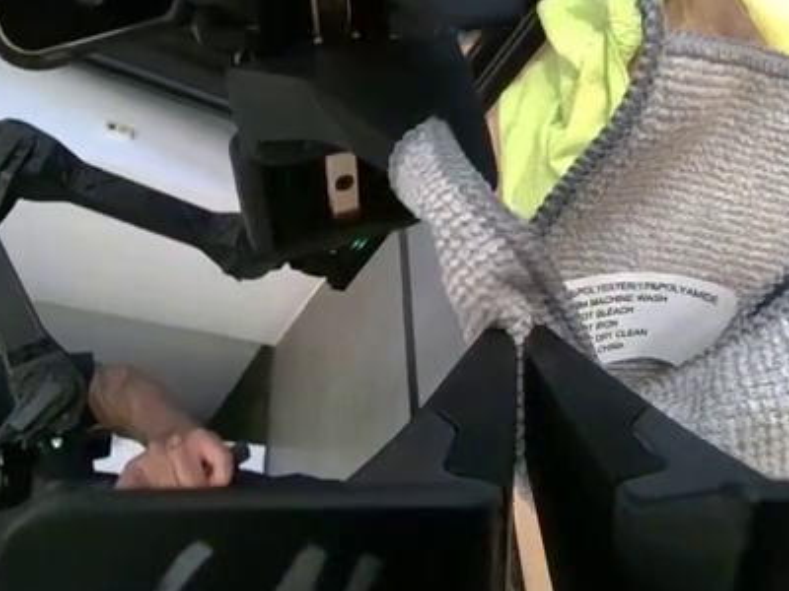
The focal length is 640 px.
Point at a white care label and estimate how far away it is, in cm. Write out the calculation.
Location: (638, 322)
Opposite edges: (652, 272), (652, 367)
Span in pixels = 367 - 272 = 95 px
Physical span ≈ 2.3 cm
Distance from the camera = focal length × physical span / span in pixels = 640 × 2.3 / 95 = 15.5 cm
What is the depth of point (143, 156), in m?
2.853
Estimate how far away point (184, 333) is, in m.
3.565
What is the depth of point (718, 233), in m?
0.144
